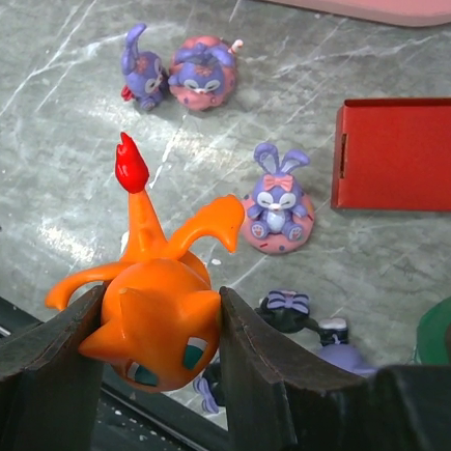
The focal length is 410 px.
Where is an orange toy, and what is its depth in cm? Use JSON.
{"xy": [159, 334], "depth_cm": 11.6}
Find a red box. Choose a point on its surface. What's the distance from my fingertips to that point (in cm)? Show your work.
Where the fingertips would meet: pixel (162, 297), depth: about 14.9 cm
Red box: pixel (410, 154), depth: about 30.7 cm
Forward = object depth - fingertip depth = 30.7 - 14.9 = 15.8 cm
Right of the fingertips: about 18.2 cm
Down from the fingertips: about -8.8 cm
Distance = sqrt(forward^2 + right^2 + down^2) = sqrt(15.8^2 + 18.2^2 + (-8.8)^2) = 25.7 cm
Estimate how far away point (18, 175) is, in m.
0.410
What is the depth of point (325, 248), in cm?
34.7
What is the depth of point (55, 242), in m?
0.403
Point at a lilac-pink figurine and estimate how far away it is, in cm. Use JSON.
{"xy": [278, 223], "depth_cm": 32.8}
